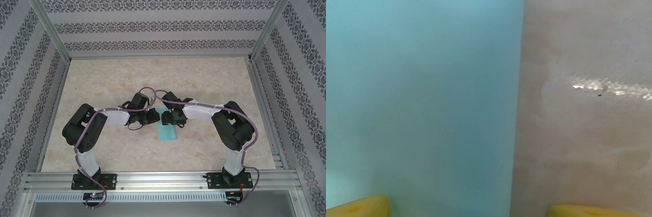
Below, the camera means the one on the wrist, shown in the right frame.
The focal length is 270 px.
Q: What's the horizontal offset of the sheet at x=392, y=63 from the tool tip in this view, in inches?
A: About 0.9 in left, I think.
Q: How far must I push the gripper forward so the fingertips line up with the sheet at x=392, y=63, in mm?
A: Approx. 5 mm.
